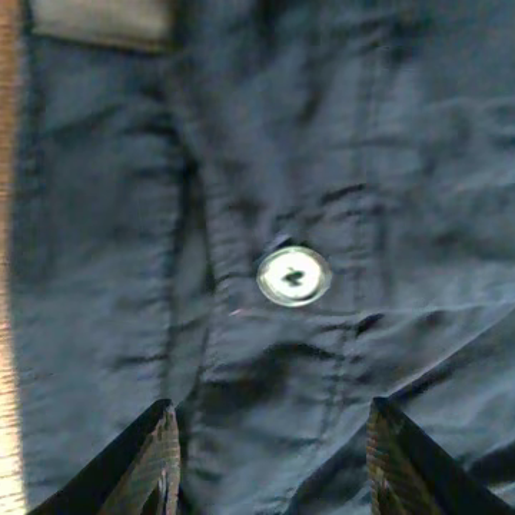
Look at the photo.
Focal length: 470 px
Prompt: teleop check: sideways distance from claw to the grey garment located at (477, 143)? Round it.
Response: right by 6 centimetres

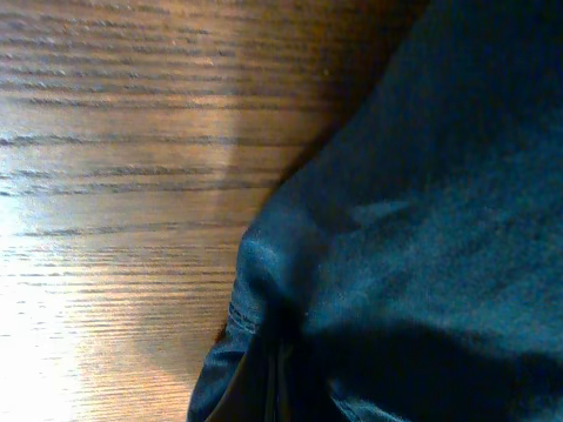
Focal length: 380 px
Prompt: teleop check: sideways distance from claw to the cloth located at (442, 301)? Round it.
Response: right by 4 centimetres

